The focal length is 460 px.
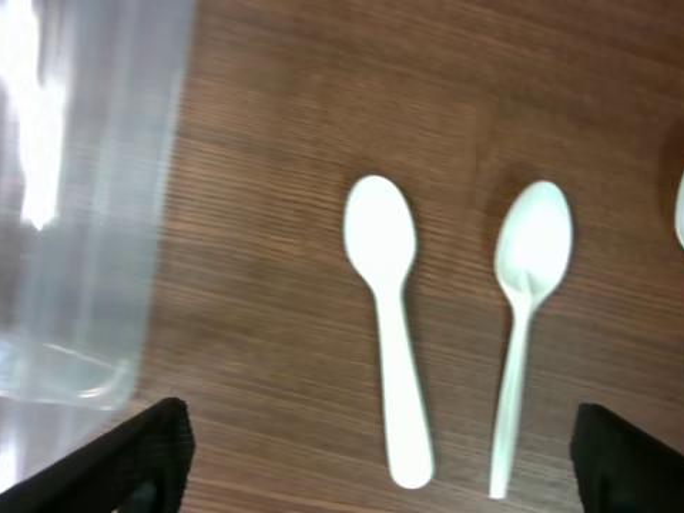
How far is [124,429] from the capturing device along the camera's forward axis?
7.9 cm

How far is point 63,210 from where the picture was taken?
235mm

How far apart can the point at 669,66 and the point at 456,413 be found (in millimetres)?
213

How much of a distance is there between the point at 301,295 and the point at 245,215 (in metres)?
0.048

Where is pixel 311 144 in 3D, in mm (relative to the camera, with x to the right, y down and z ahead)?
(-15, -55, 232)

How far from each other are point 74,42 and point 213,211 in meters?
0.104

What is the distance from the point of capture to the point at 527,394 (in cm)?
23.6

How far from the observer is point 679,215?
220 mm

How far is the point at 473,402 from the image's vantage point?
9.32 inches

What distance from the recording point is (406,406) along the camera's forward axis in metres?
0.233

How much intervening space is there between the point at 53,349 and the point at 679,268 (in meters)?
0.324

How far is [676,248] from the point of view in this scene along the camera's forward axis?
0.230 m

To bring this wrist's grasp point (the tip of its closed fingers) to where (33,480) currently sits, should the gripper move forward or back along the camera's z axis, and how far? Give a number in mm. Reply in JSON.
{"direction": "back", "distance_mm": 30}

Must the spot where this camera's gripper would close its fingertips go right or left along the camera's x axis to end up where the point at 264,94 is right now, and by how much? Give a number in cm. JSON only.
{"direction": "left", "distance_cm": 4.5}

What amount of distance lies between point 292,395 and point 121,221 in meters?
0.121

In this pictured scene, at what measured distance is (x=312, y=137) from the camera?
23.1 cm

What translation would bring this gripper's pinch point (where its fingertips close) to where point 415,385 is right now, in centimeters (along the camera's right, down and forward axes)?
(3.0, 3.1, 13.8)

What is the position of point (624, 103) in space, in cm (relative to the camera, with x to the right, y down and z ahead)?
(14.7, -8.0, 22.7)

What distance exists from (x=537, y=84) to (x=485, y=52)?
32mm

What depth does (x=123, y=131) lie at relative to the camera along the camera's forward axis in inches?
9.17

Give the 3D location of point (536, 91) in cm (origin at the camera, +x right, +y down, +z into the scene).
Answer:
(10.0, -8.4, 22.8)

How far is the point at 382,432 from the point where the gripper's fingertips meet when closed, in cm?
15.5
